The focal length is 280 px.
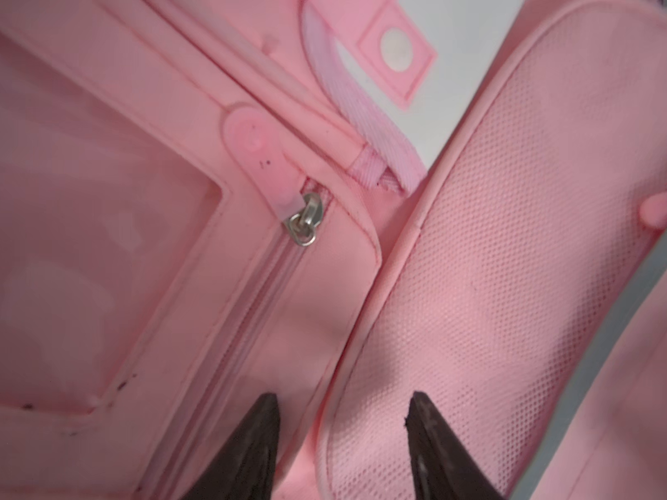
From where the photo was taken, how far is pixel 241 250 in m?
0.086

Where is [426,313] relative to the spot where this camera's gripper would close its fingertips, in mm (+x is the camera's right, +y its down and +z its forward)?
(33, -26, 15)

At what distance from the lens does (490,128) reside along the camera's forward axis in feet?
0.346

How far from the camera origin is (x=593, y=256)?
0.119 meters

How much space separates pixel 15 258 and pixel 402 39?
0.125 m

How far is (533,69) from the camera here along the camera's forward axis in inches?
4.22

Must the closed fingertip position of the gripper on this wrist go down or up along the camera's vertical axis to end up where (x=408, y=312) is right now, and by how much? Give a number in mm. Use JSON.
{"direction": "up", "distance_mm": 27}

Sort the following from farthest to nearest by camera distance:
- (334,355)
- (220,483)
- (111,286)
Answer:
(334,355) > (111,286) > (220,483)

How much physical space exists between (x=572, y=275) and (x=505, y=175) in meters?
0.054

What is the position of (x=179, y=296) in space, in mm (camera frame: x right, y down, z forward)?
(-44, 13, 82)

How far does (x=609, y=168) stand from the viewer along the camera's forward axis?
11.5 centimetres

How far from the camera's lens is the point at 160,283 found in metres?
0.086

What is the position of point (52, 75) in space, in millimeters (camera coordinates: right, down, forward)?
(-69, -40, 71)

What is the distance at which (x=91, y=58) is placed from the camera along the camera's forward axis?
6.7 cm

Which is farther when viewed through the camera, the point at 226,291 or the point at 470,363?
the point at 470,363

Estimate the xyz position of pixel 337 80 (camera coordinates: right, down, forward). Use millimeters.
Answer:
(1, -49, 86)

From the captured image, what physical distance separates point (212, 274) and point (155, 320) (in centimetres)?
1.9

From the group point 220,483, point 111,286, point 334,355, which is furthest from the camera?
point 334,355

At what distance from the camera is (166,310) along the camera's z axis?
82 mm

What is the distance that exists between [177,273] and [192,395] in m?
0.034

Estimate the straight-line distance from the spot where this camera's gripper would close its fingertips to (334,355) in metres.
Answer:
0.016

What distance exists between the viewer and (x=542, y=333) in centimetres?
12.2

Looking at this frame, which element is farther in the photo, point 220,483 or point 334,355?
point 334,355

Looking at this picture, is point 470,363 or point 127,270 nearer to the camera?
point 127,270

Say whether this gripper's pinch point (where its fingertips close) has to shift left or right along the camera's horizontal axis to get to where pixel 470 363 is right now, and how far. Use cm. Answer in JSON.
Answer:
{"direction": "right", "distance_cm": 5.6}

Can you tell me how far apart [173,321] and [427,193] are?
0.094 meters
